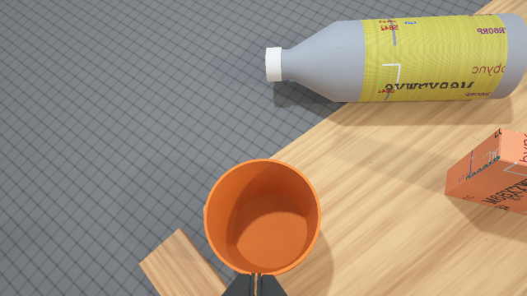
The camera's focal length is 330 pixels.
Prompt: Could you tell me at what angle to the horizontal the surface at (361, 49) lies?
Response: 21 deg.

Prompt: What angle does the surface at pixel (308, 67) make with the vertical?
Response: 37 deg.

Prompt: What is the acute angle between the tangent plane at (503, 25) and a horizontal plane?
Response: 6 deg.

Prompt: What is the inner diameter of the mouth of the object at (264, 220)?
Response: 0.072 meters.

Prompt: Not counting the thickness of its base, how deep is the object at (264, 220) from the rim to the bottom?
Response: 0.064 meters.

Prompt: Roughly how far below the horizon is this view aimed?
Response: 67 deg.

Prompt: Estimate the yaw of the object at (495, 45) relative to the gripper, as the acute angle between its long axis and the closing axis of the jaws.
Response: 0 deg.

